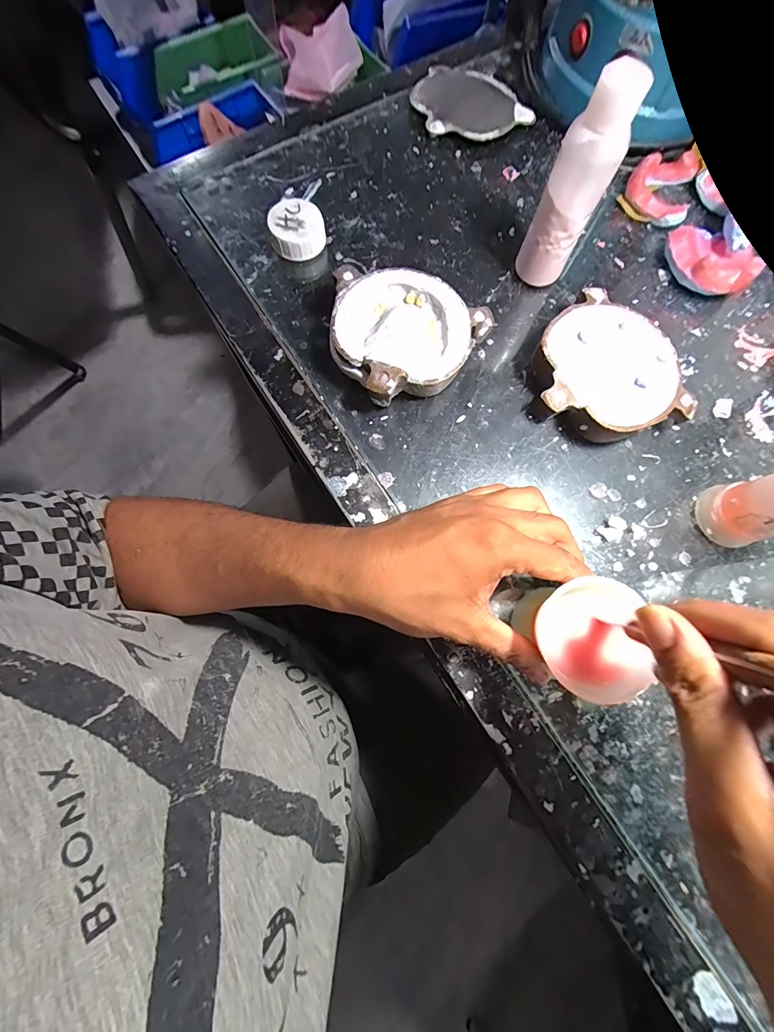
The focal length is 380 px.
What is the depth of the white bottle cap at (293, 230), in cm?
30.4
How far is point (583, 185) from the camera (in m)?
0.240
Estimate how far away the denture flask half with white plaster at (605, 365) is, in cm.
27.7
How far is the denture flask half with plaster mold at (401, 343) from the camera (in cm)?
28.1
